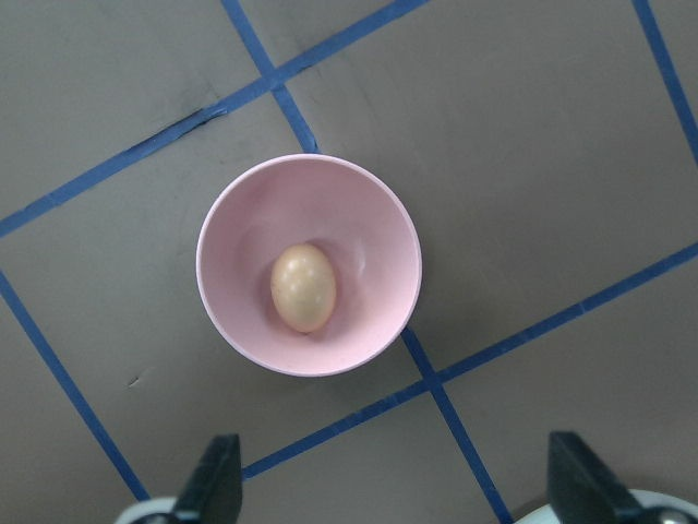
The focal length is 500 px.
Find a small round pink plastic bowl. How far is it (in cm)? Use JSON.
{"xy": [323, 201], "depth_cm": 33.8}
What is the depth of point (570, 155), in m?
0.347
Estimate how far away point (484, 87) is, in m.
0.339
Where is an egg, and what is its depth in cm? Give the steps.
Position in the image: (303, 283)
Endpoints: (303, 243), (303, 332)
Size in the image = 332 - 243 = 89 px
Real size ≈ 5.8 cm
Depth = focal length * real size / size in the image = 500 * 5.8 / 89 = 32.6 cm
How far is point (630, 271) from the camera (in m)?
0.362
